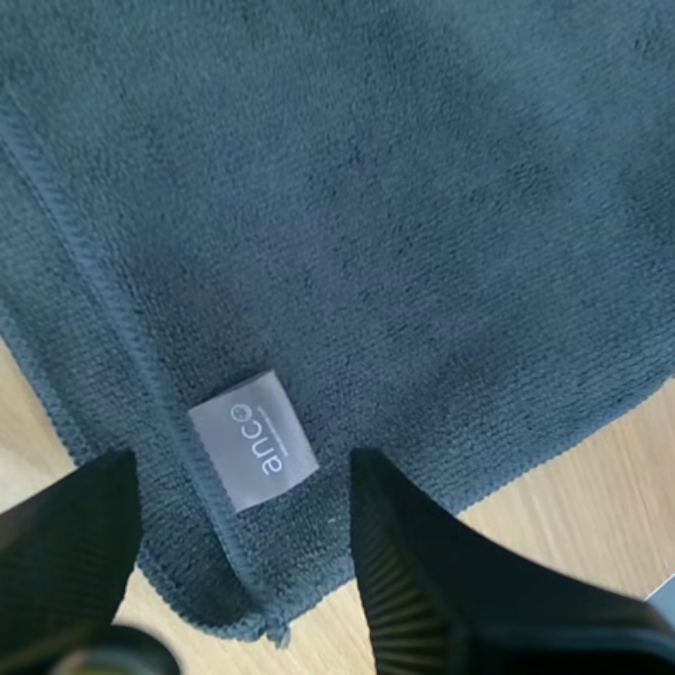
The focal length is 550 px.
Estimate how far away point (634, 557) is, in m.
0.22
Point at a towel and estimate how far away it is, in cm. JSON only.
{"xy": [453, 214], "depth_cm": 16.1}
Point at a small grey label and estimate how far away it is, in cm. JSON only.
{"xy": [251, 429], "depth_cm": 14.2}
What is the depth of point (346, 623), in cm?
17.5
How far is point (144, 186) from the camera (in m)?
0.13
